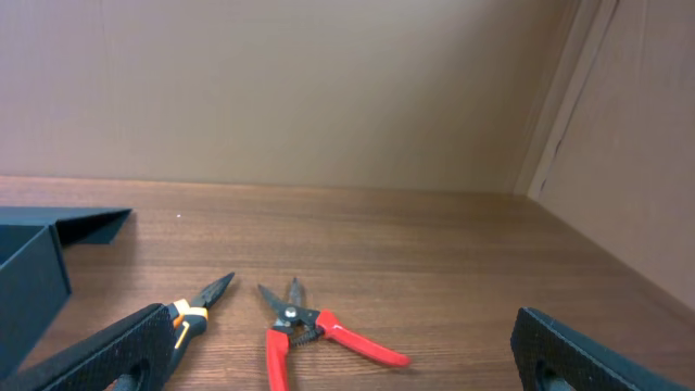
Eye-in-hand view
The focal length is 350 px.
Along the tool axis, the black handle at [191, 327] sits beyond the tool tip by 155mm.
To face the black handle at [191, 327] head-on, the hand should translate 133mm left and 159mm down.
